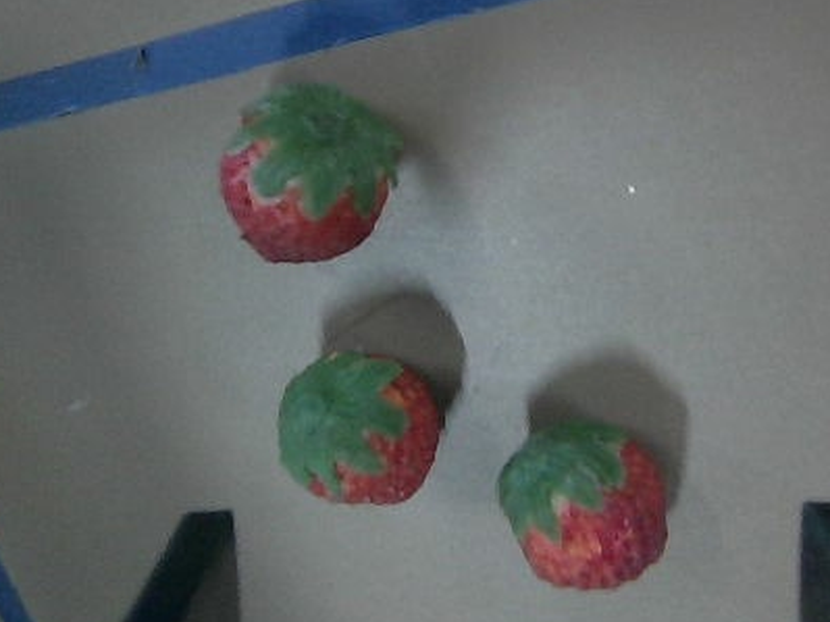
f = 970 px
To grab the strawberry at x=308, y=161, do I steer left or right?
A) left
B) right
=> A
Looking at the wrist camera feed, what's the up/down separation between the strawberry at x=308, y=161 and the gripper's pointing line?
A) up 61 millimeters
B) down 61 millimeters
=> A
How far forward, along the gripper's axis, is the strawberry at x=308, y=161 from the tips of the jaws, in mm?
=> 17 millimeters
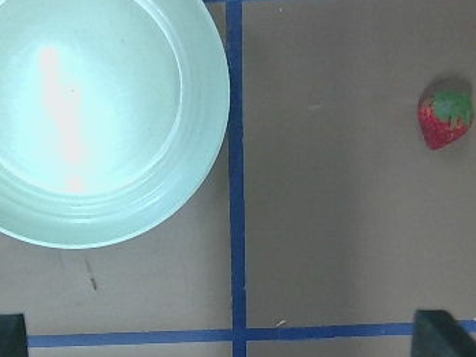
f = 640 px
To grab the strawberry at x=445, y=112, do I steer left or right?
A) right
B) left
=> A
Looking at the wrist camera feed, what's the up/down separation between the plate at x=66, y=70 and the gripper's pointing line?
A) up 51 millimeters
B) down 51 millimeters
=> A
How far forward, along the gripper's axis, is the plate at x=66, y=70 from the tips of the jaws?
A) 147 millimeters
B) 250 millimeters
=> B
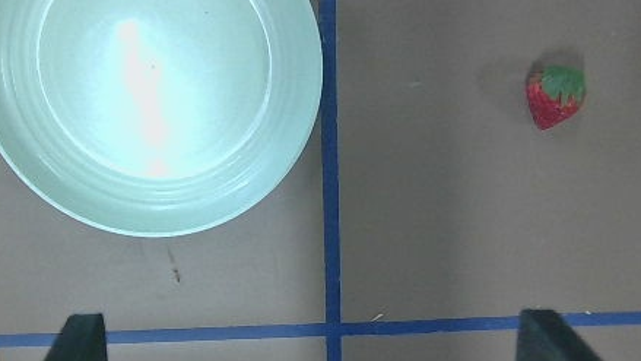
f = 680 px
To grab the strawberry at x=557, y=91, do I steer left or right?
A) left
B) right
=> B
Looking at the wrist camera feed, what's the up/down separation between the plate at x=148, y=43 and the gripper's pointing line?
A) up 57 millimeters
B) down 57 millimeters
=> A
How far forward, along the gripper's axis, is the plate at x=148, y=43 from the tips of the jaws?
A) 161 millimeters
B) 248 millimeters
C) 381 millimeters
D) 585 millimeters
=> B
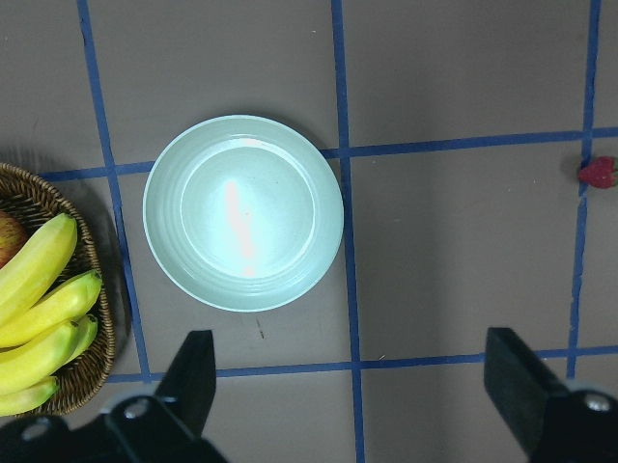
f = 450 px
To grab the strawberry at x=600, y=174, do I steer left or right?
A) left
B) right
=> B
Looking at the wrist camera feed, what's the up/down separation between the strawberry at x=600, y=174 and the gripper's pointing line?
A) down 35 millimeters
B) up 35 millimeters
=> B
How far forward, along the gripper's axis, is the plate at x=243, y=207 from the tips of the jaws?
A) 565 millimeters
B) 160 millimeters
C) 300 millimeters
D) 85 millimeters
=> C
